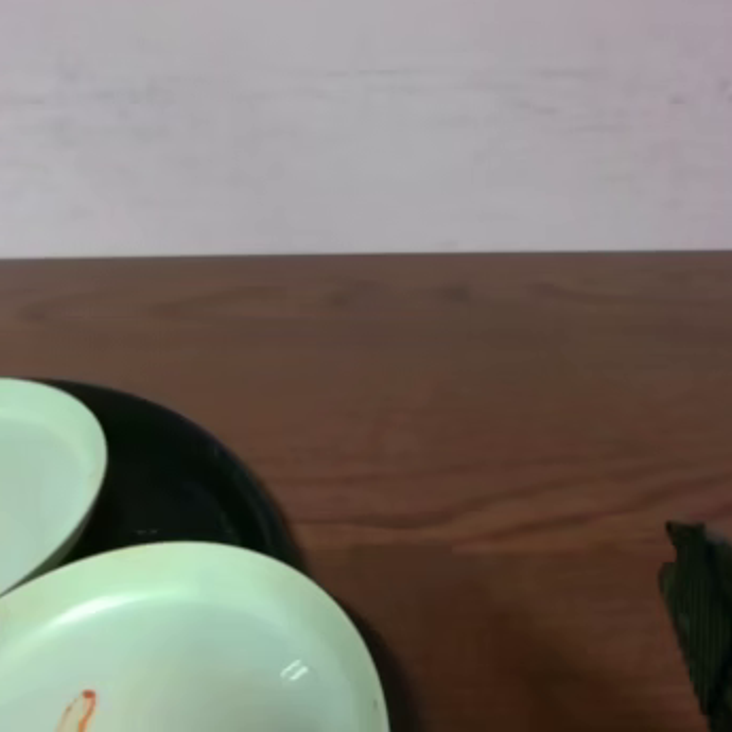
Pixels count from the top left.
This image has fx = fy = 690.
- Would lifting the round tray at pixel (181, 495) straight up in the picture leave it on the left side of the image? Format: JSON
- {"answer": "yes"}
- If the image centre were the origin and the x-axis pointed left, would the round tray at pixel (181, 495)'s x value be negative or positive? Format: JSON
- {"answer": "positive"}
